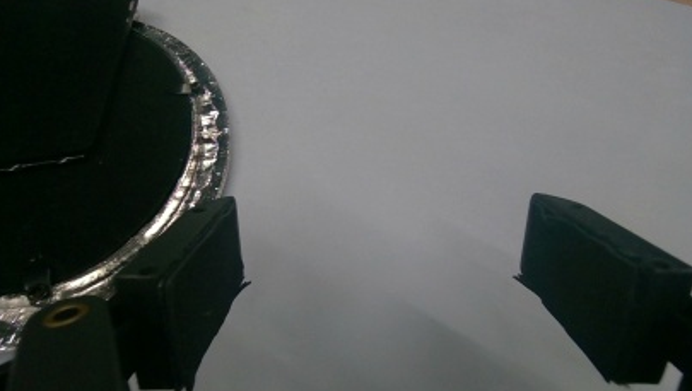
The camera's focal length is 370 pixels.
> Order point 593,294 and the dish at 98,183 by distance to the camera: which is closest?
Point 593,294
> Tell me the distance from the camera to point 243,250. I need it in cm. No need to be exact.
Around 13 centimeters
> Please tell me the depth of point 363,369 as seen from the camera. I need it in cm. No need to be exact.
Around 11 centimeters
> How far back from the lens is point 597,127 (cm)? No need to be exact.
Around 20 centimeters
> Say the depth of point 373,171. I need it in cm. No need to be exact.
Around 16 centimeters
> Point 304,152 to the dish at 98,183, how far (cm)? No need to be exact.
Around 8 centimeters
> i need the depth for point 641,175
I need it in cm. No need to be exact.
Around 18 centimeters
